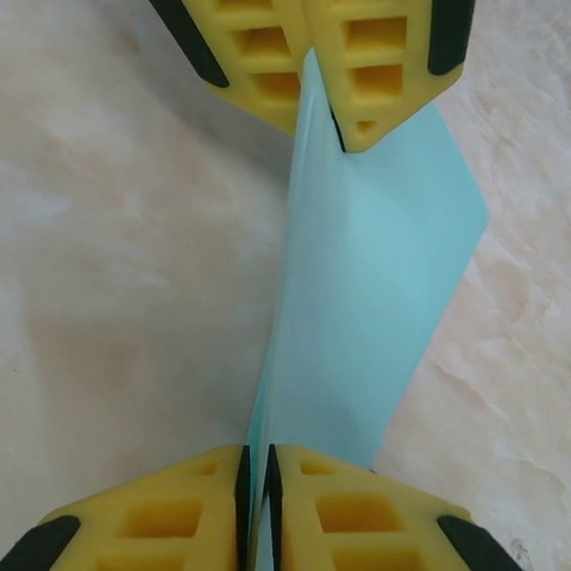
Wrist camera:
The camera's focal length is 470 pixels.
Q1. how much to nudge the hand left or right for the teal paper sheet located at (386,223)
In centimetres, please.
A1. 4.0 to the right

Q2. How far to go forward till I'm level with the teal paper sheet (centimetres)?
A2. 7.2

Q3. Gripper frame: the teal paper sheet's up/down offset from the tool axis (centimetres)?
A3. 2.8 up

